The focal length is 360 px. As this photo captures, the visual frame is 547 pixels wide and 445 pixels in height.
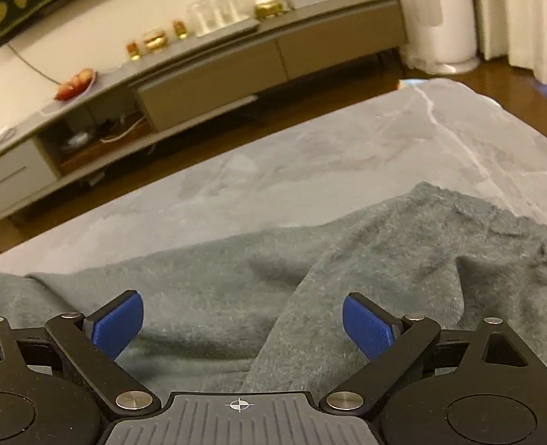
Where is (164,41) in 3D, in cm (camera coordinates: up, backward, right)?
(80.0, -138.4, -46.5)

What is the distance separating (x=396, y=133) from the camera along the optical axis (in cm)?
41.4

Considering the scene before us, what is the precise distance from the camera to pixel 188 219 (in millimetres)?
403

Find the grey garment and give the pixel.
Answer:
(404, 259)

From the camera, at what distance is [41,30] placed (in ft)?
3.95

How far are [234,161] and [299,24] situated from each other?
102.8 centimetres

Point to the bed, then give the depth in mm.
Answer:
(490,139), 360 mm

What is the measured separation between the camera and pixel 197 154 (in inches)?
57.30

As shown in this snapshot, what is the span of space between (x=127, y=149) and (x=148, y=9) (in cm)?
64.9

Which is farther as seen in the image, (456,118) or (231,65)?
(231,65)

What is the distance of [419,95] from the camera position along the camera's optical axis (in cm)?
46.9

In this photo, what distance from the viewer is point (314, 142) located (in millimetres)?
446

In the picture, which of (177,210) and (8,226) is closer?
(177,210)

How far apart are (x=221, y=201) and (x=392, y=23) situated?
51.44 inches

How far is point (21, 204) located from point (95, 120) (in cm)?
53.4

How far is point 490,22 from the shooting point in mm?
1244

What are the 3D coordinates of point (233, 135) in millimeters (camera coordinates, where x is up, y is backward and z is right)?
(366, -1476, -167)

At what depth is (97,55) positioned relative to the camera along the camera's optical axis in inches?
54.15

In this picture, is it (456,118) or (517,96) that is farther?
(517,96)
